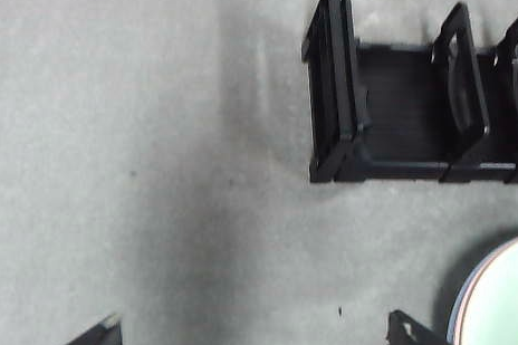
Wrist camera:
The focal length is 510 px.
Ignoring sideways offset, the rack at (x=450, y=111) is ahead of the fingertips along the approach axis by 30 cm.
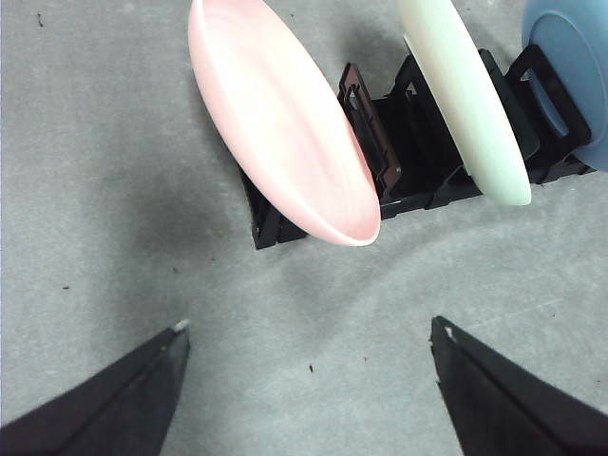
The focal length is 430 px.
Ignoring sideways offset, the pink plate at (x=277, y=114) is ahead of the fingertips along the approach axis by 20 cm.
